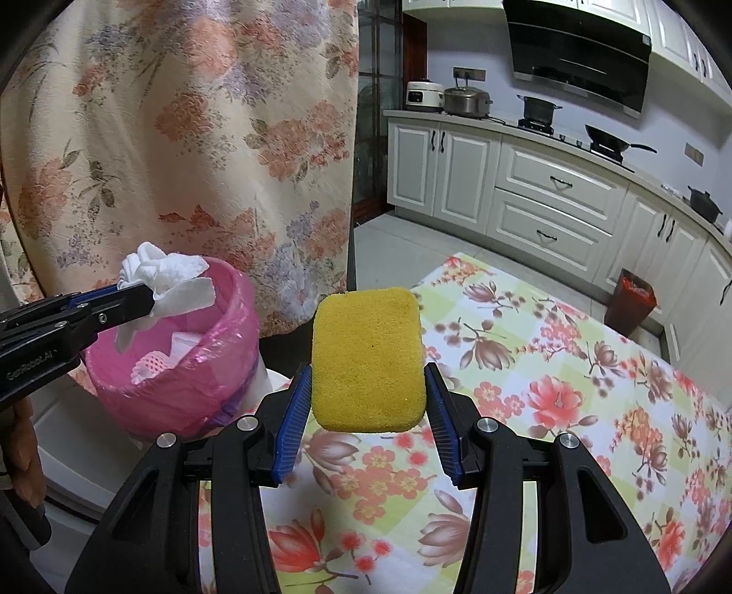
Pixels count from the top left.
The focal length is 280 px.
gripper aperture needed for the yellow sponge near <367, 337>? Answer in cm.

About 4.7 cm across.

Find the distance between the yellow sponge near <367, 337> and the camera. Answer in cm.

Around 12.4 cm.

